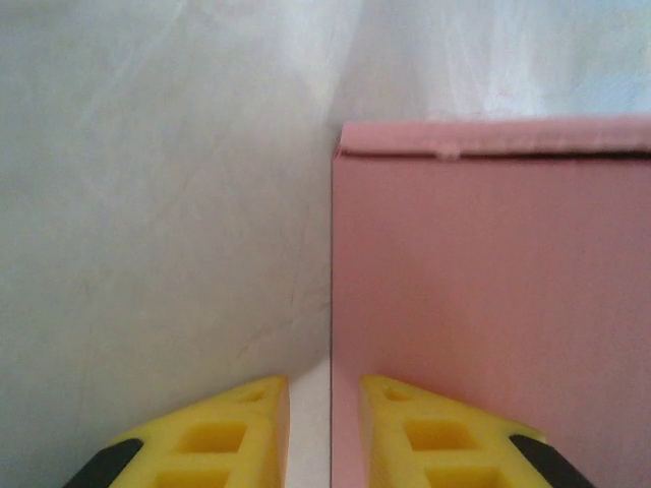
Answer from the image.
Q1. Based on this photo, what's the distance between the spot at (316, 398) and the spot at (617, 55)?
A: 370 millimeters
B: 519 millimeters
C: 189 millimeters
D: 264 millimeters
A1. D: 264 millimeters

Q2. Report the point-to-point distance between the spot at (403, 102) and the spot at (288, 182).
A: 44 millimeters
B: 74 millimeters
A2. A: 44 millimeters

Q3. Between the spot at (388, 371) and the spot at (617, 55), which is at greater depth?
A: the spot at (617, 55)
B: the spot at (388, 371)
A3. A: the spot at (617, 55)

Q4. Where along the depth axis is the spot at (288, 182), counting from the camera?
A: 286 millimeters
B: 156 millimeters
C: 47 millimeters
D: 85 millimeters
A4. D: 85 millimeters

